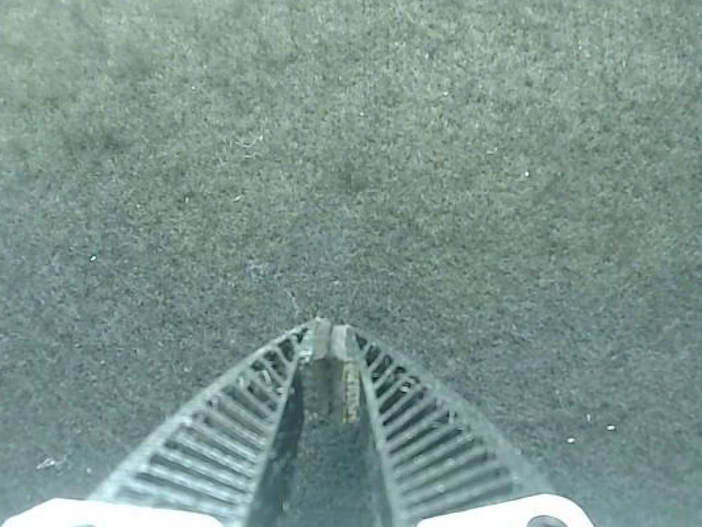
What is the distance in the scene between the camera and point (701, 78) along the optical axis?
0.448 ft

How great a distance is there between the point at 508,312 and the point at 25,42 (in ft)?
0.486

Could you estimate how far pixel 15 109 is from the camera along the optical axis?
16.4 centimetres

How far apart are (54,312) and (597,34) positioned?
0.495ft

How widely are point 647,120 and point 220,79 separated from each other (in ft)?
0.350

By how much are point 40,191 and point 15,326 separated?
3.5 centimetres

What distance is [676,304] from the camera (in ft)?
0.428

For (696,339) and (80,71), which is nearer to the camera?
(696,339)

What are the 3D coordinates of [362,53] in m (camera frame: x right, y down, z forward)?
(0.003, -0.054, 0.151)

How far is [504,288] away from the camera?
137 millimetres

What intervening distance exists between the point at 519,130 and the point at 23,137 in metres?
0.130

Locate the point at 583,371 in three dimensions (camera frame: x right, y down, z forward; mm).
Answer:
(52, 24, 131)

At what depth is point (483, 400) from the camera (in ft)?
0.440

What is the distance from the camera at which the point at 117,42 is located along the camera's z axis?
0.163 m

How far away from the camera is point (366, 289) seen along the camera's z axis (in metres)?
0.142

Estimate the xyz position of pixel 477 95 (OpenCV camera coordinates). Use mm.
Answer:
(31, -42, 145)

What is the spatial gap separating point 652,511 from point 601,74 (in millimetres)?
100

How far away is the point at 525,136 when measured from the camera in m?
0.141

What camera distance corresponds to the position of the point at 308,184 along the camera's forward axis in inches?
5.85
